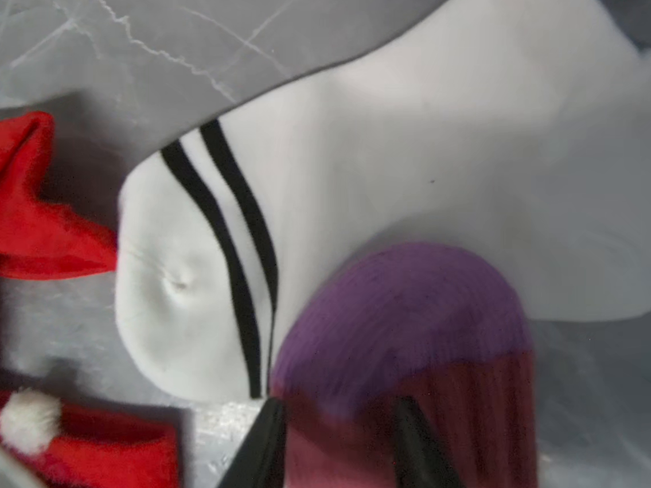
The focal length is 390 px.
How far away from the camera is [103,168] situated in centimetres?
13.2

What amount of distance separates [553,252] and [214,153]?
0.102 meters

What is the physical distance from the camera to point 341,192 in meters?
0.115

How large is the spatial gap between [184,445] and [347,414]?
0.211 feet

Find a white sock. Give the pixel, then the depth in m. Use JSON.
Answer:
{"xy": [446, 174], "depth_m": 0.110}

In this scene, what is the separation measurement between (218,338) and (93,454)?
0.173 feet

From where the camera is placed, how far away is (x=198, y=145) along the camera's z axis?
0.118 m

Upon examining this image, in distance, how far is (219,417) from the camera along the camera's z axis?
0.133m

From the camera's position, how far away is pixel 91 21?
12.8 cm

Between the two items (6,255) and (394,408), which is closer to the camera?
(394,408)

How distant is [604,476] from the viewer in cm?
11.3

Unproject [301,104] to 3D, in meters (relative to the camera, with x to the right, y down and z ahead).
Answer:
(-0.007, -0.040, 0.114)

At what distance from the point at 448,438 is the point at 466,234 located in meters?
0.051

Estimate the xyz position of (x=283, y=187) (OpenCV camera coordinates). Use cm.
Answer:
(-1.3, -1.7, 11.8)

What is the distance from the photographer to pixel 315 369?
0.342ft

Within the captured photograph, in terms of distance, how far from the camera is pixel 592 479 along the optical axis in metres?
0.114

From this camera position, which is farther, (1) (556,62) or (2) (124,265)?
(2) (124,265)
